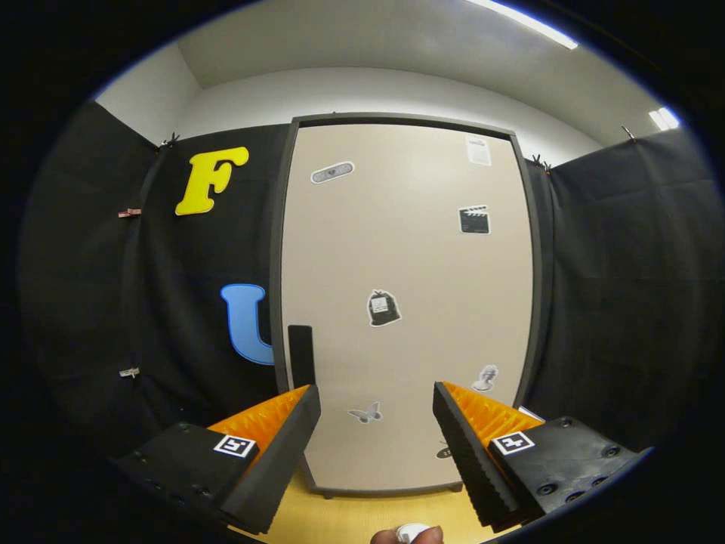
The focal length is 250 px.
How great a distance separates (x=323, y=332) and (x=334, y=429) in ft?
0.58

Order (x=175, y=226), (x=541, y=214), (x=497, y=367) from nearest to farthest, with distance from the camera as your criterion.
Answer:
(x=497, y=367) → (x=175, y=226) → (x=541, y=214)

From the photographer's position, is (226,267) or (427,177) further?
(226,267)

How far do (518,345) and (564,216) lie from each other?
93.2 cm

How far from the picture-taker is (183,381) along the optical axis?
0.62 meters

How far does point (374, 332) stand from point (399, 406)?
0.13 meters

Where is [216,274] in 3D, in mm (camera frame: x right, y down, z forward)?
(-468, 5, 695)

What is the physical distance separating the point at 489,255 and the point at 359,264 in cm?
17.5

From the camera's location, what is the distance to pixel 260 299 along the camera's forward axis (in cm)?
67.0

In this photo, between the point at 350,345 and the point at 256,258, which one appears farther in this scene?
the point at 256,258

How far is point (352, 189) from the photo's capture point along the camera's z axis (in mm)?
312

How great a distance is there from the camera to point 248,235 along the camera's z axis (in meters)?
0.72

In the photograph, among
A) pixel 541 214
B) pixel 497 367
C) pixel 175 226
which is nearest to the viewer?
pixel 497 367

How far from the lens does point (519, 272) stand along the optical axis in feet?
0.97

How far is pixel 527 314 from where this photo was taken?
0.29 m

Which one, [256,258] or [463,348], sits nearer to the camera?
[463,348]

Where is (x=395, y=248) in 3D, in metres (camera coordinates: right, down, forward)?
(0.041, -0.034, 0.306)

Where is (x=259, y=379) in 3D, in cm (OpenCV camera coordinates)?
(-32.9, 38.0, 65.9)

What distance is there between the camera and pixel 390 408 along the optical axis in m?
0.29

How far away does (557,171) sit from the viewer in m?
0.80

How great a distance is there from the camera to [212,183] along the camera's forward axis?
731mm

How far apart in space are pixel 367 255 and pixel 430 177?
153 millimetres

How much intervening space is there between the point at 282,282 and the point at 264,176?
0.64 meters
